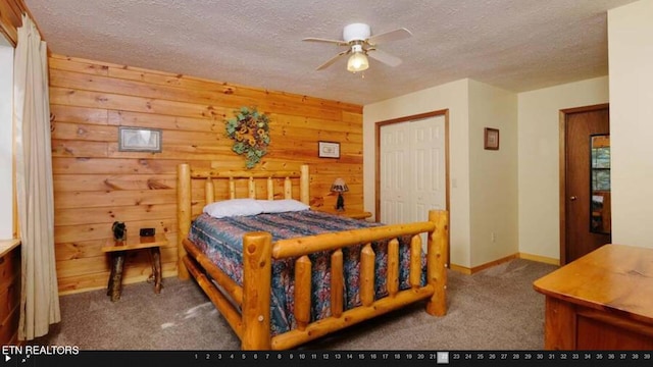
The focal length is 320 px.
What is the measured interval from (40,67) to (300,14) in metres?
1.72

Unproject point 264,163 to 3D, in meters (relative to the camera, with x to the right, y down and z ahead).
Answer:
(-0.76, -0.25, 3.93)

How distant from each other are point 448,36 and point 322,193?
2.56 metres

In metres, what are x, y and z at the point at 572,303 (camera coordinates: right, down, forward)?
(0.85, 0.42, 1.10)

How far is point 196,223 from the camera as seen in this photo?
10.4ft

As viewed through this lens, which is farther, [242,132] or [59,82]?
[242,132]

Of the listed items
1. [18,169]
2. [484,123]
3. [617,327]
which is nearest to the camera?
[617,327]

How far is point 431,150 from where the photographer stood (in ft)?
13.0

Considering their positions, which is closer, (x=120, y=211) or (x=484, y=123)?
(x=120, y=211)

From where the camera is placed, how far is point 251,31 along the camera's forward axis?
2.33m

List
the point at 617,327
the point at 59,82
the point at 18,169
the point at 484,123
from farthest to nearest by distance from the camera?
1. the point at 484,123
2. the point at 59,82
3. the point at 18,169
4. the point at 617,327

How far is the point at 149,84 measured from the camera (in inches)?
127

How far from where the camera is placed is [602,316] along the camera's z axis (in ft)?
3.44

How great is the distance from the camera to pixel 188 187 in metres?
3.28

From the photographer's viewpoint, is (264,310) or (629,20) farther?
(629,20)

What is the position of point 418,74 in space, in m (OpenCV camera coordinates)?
(0.98, -1.15, 3.35)

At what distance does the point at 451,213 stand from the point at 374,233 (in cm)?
201

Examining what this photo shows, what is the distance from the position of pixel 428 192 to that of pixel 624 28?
7.75 ft

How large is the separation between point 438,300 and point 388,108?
9.22 feet

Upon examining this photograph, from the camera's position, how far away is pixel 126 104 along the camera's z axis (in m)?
3.11

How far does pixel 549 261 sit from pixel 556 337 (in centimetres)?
338

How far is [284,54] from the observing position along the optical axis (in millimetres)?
2781

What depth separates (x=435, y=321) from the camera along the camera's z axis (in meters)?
2.31
